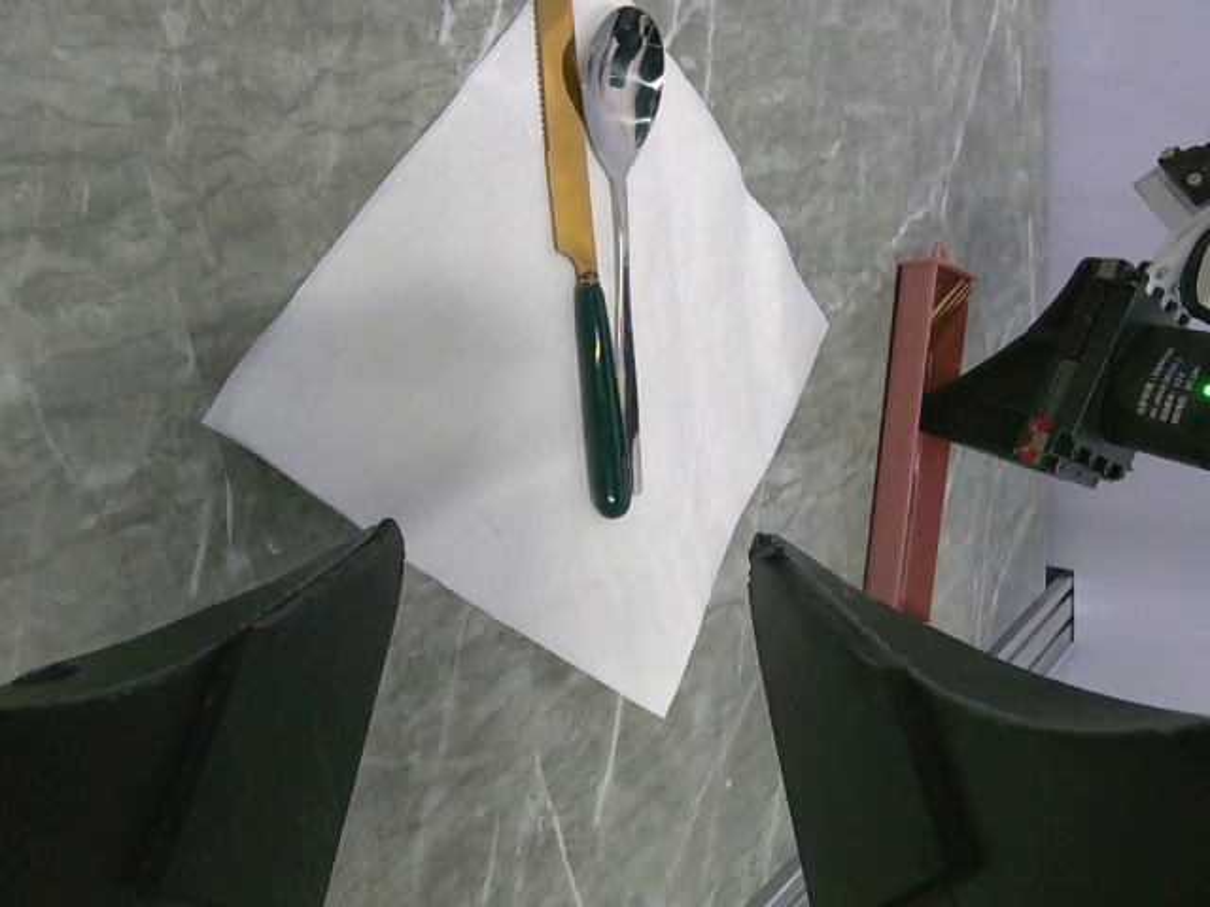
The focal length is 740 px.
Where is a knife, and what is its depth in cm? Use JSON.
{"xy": [564, 140], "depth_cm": 24.5}
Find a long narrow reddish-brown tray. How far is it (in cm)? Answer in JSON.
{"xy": [934, 288], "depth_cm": 39.2}
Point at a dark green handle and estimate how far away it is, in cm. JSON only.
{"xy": [598, 373], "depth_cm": 25.8}
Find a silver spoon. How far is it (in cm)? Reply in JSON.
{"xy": [624, 70], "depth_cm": 24.2}
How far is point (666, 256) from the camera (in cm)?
28.5
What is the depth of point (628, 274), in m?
0.27
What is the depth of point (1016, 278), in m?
0.52
